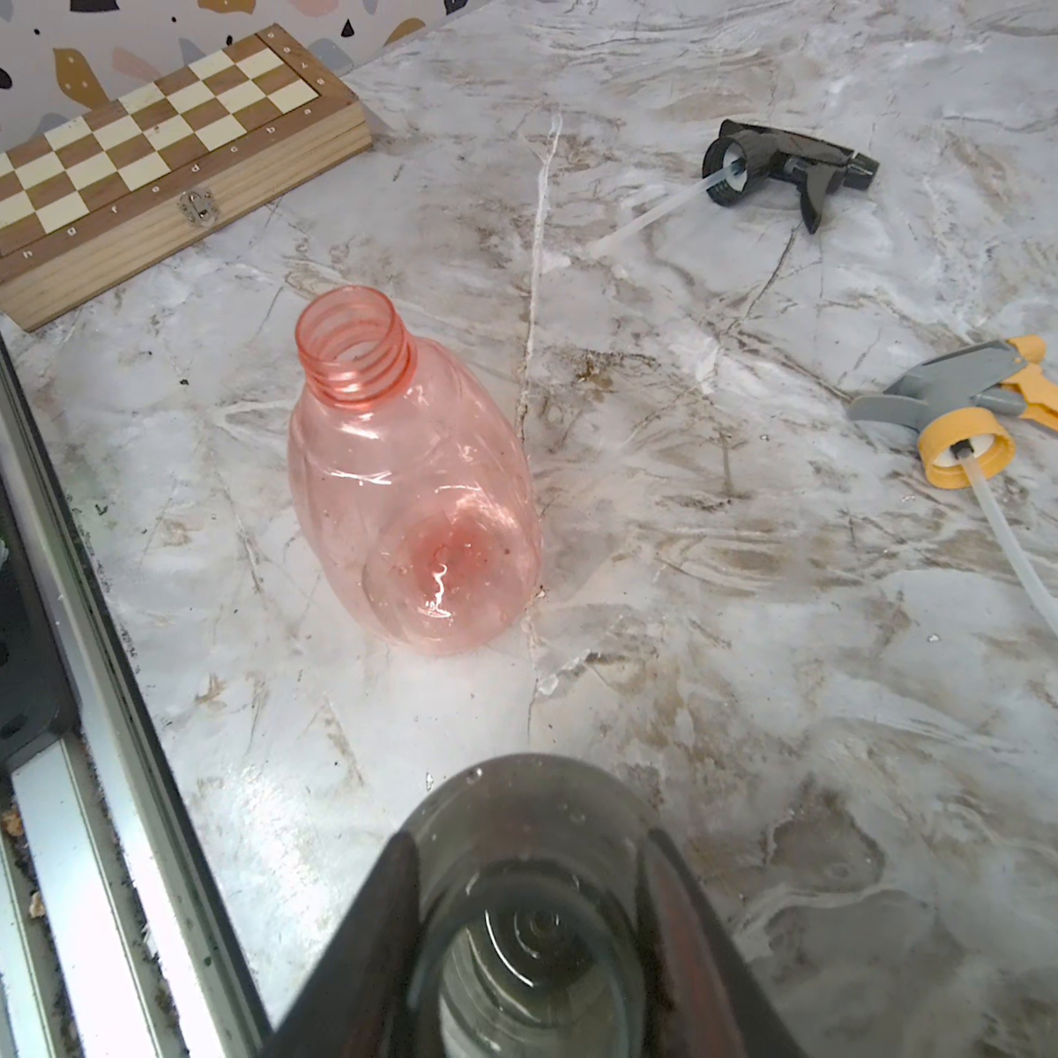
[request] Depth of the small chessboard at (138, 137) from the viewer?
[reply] I'd say 0.375 metres.
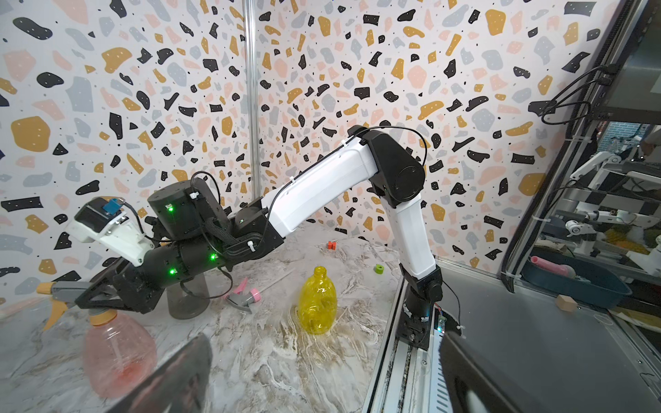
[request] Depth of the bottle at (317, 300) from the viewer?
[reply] I'd say 0.489 metres.
